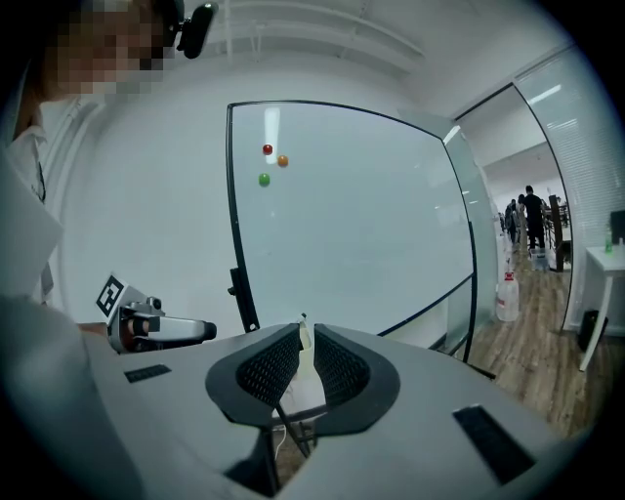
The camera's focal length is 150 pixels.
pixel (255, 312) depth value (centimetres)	35.3
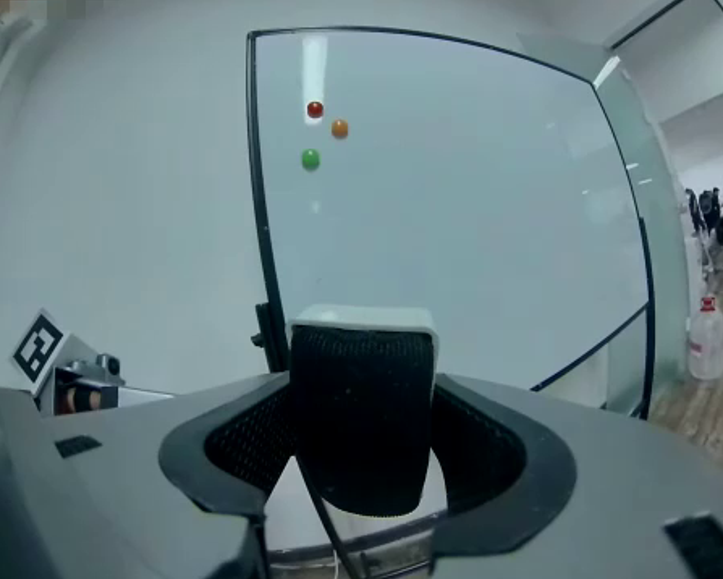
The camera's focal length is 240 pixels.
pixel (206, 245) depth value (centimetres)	35.9
